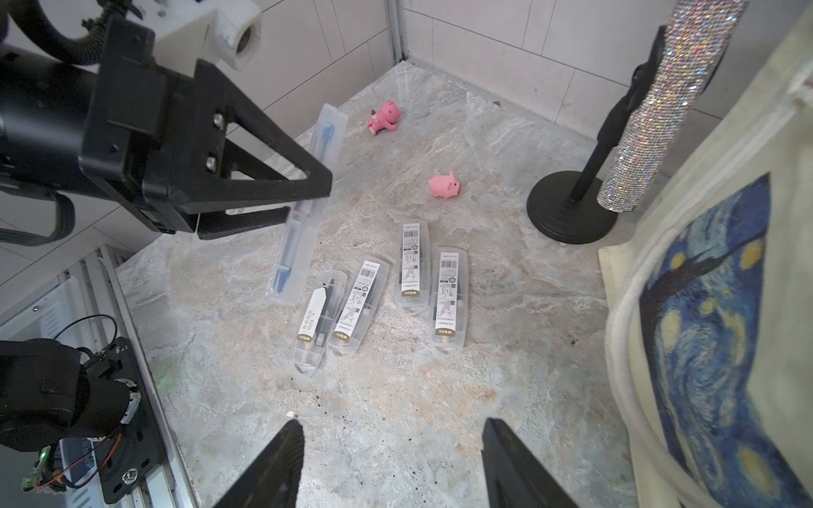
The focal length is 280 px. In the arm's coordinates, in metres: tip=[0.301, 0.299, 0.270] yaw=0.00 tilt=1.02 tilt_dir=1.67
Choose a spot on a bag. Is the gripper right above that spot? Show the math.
Bag: at (726, 263)
Spot straight below the gripper: (431, 449)
Gap right in the image ≈ 0.197 m
Gap up in the image ≈ 0.093 m
Image right, in the arm's axes = (cos(yaw), sin(yaw)) = (cos(0.00), sin(0.00)) = (1.000, 0.000)
Image up, in the arm's axes = (-sin(yaw), cos(yaw)) = (0.000, 1.000)
Move = gap right × image right + gap up × image up = 0.197 × (1.000, 0.000) + 0.093 × (0.000, 1.000) = (0.197, 0.093) m
New position = tip + move = (0.301, 0.299) + (0.197, 0.093) = (0.498, 0.392) m
Distance to move = √(0.197² + 0.093²) = 0.218 m
Lined up (within 0.02 m)? 0.218 ≥ 0.02, so no
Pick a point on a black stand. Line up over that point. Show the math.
Black stand: at (573, 210)
Spot straight below the gripper: (431, 449)
Gap right in the image ≈ 0.209 m
Gap up in the image ≈ 0.265 m
Image right, in the arm's axes = (cos(yaw), sin(yaw)) = (cos(0.00), sin(0.00)) = (1.000, 0.000)
Image up, in the arm's axes = (-sin(yaw), cos(yaw)) = (0.000, 1.000)
Move = gap right × image right + gap up × image up = 0.209 × (1.000, 0.000) + 0.265 × (0.000, 1.000) = (0.209, 0.265) m
New position = tip + move = (0.301, 0.299) + (0.209, 0.265) = (0.510, 0.564) m
Distance to move = √(0.209² + 0.265²) = 0.337 m
Lined up before the move (within 0.02 m)? 0.337 ≥ 0.02, so no
